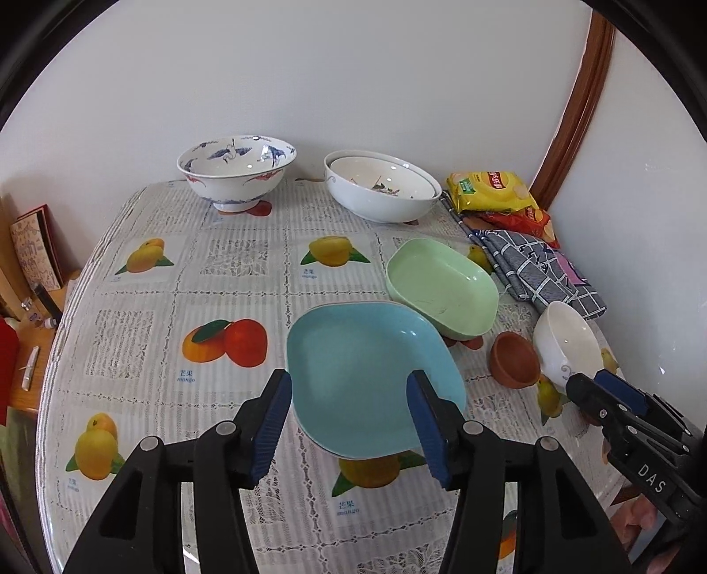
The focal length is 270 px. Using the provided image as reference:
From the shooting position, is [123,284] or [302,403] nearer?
[302,403]

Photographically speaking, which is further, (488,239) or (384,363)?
(488,239)

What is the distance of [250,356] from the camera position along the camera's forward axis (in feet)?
0.759

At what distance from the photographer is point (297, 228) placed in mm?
361

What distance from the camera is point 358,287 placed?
0.313 meters

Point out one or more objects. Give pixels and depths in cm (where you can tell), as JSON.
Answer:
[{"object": "white bowl", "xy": [566, 340], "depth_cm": 29.5}, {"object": "blue-patterned footed bowl", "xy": [237, 170]}, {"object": "green square dish", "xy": [442, 287], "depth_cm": 34.2}, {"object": "small brown bowl", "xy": [515, 360], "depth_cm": 27.2}, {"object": "checked cloth", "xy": [539, 270], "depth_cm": 33.7}]

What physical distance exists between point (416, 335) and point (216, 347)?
19.2 cm

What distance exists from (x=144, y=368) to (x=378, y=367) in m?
0.222

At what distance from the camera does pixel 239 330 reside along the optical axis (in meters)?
0.245

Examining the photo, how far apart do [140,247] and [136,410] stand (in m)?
0.223

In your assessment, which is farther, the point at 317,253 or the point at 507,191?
the point at 507,191

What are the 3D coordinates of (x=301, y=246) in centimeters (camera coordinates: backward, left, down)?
(-33.5, 6.1, -7.7)

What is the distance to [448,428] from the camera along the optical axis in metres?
0.076

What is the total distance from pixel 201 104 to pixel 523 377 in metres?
0.624

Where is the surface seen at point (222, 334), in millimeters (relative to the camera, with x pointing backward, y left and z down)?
(-237, 120, 26)

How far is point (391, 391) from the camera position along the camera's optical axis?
23.0cm

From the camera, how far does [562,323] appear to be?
0.298m

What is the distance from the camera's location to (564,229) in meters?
0.558
